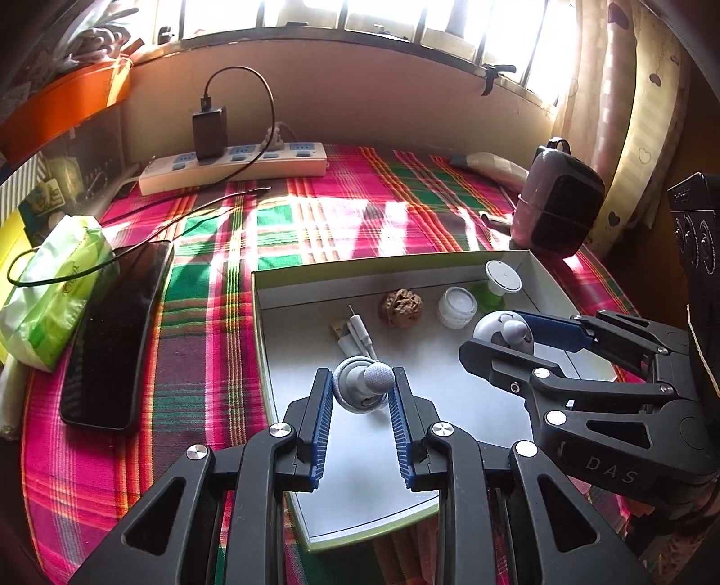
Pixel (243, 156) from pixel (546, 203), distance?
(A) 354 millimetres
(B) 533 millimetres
A
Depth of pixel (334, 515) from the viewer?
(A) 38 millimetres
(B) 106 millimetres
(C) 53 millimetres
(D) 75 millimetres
B
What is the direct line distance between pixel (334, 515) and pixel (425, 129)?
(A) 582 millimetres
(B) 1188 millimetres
A
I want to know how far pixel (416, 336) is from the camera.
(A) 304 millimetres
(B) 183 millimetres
B
